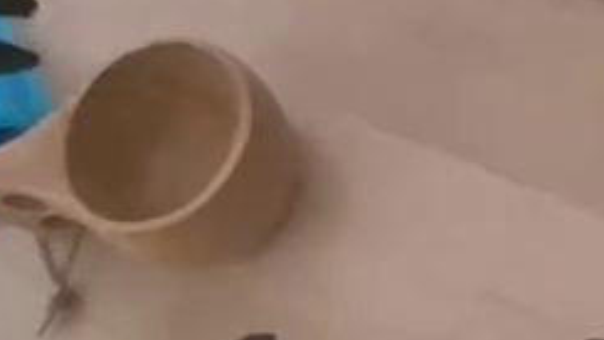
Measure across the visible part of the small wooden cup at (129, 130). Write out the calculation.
Real size: about 8.5 cm
Edges: (103, 237), (151, 45)
Size in the image = sqrt((151 - 103)^2 + (237 - 45)^2) = 198 px
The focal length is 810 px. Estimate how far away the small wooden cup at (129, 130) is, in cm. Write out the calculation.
Distance from the camera = focal length * real size / size in the image = 810 * 8.5 / 198 = 34.8 cm
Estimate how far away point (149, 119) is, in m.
0.369
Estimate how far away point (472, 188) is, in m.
0.345
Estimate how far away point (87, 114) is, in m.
0.346
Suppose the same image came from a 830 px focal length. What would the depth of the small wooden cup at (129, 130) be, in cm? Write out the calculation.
Distance from the camera = focal length * real size / size in the image = 830 * 8.5 / 198 = 35.6 cm
